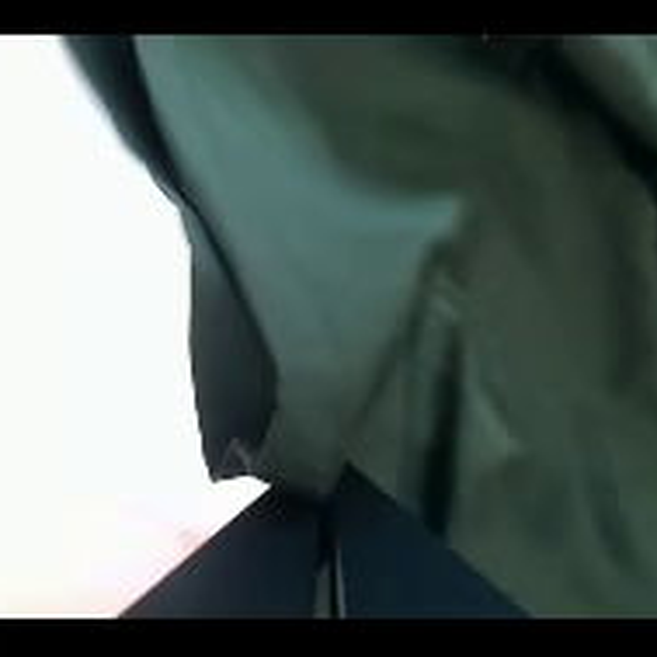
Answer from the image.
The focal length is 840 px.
Prompt: Depth to the spot at column 19, row 338, please.
A: 16.6 centimetres
B: 49.9 centimetres
C: 28.8 centimetres
Response: C

Prompt: what is distance of the spot at column 33, row 349 to the camera
A: 29.0 centimetres
B: 162.7 centimetres
C: 51.6 centimetres
D: 91.6 centimetres
Response: A

Prompt: Quick one: depth of the spot at column 95, row 547?
A: 29.6 centimetres
B: 44.7 centimetres
Response: A

Prompt: Measure the spot at column 126, row 446 to the spot at column 64, row 471, straight line.
A: 2.4 centimetres
B: 0.7 centimetres
C: 1.3 centimetres
D: 0.4 centimetres
Response: A

Prompt: What's the distance from my viewpoint to the spot at column 5, row 137?
A: 85.6 centimetres
B: 29.1 centimetres
C: 49.9 centimetres
Response: B

